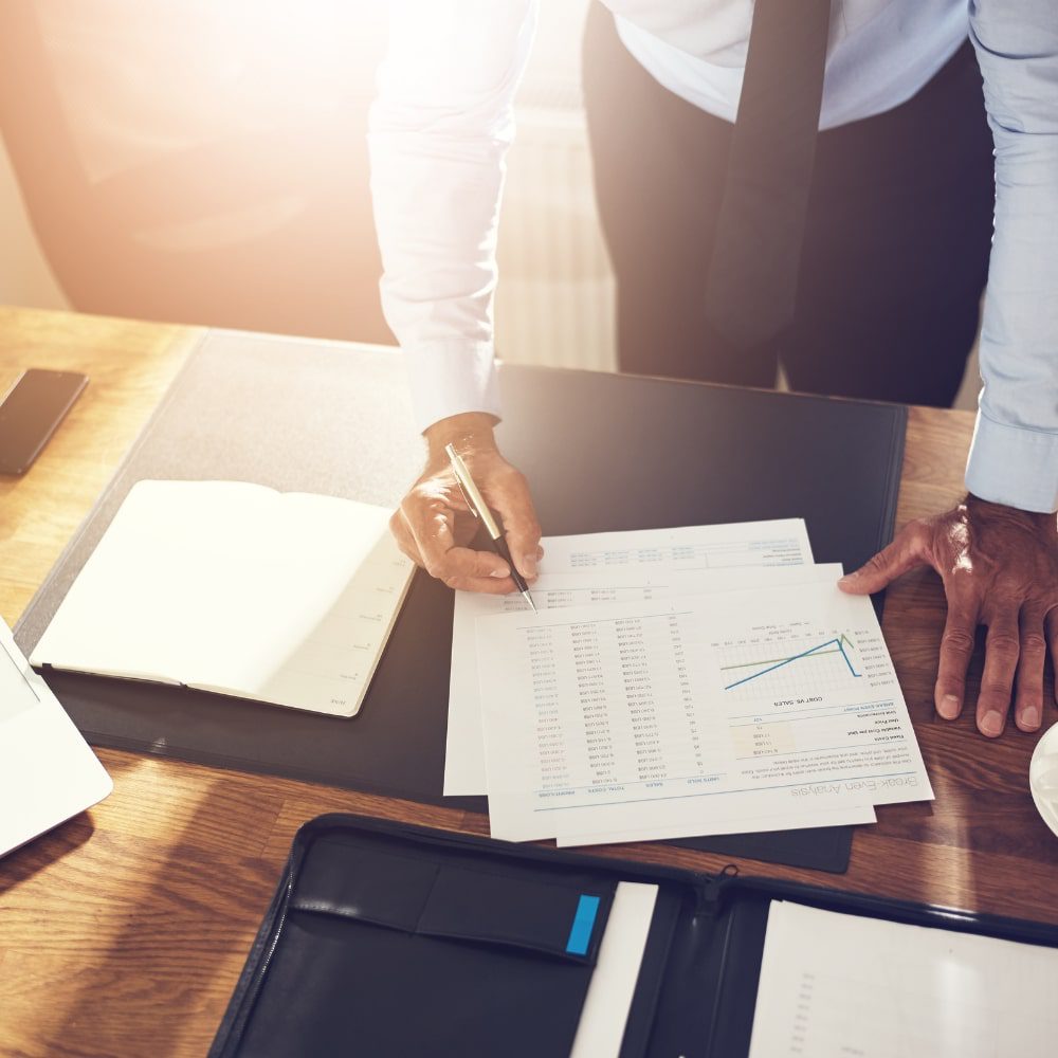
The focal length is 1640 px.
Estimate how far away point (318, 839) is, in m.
1.073
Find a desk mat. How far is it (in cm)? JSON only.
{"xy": [378, 458], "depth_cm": 132.5}
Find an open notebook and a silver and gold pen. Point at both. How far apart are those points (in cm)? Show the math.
Open notebook: pixel (236, 596), depth ≈ 121.2 cm
Silver and gold pen: pixel (487, 518), depth ≈ 120.4 cm
Offset in the image plane ≈ 19.4 cm
Depth offset = 121.2 - 120.4 = 0.8 cm
Straight-line distance = sqrt(offset in the image plane^2 + depth offset^2) = sqrt(19.4^2 + 0.8^2) = 19.4 cm
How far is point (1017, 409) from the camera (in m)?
1.197
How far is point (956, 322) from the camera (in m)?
1.540
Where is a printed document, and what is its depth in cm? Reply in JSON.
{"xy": [692, 716], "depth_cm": 111.3}
